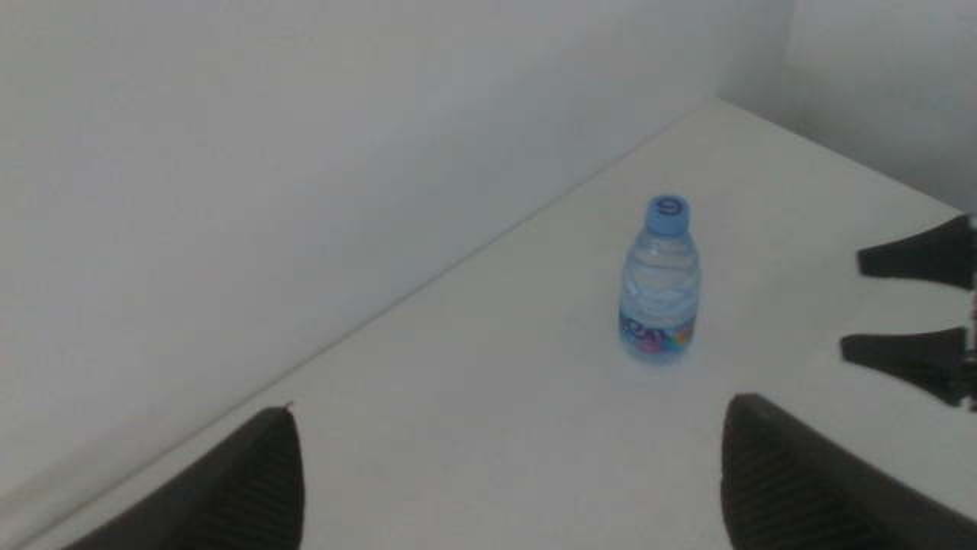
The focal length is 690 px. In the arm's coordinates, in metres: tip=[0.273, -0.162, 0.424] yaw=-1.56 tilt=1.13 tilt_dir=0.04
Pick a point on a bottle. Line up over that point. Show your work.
Bottle: pixel (658, 298)
Going straight down, the gripper lands: below the picture
Gap right in the picture ≈ 0.111 m
Gap up in the picture ≈ 0.305 m
Picture right, in the arm's axes = (cos(yaw), sin(yaw)) = (cos(-1.56), sin(-1.56)) = (0.011, -1.000)
Picture up, in the arm's axes = (-sin(yaw), cos(yaw)) = (1.000, 0.011)
Move = gap right * picture right + gap up * picture up = 0.111 * (0.011, -1.000) + 0.305 * (1.000, 0.011) = (0.306, -0.108) m
Target = tip + move = (0.273, -0.162) + (0.306, -0.108) = (0.579, -0.270) m
Length of the move = sqrt(0.306^2 + (-0.108)^2) = 0.324 m
Lined up to begin with (within 0.02 m)? 0.324 >= 0.02, so no
